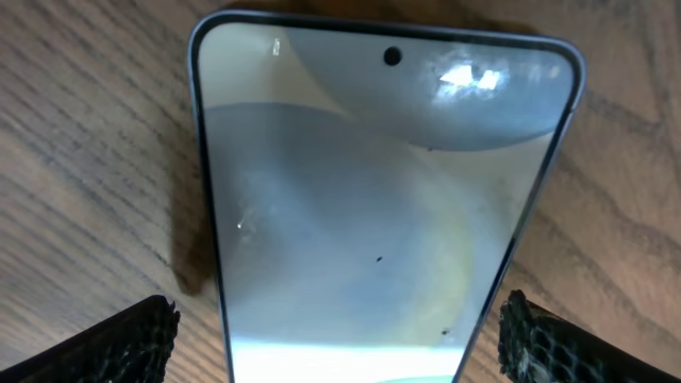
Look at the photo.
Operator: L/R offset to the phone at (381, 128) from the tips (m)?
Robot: right by 0.010m
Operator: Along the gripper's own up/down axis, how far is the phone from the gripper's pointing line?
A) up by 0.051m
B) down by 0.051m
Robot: A)
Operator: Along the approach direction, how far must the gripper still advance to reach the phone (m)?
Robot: 0.006m
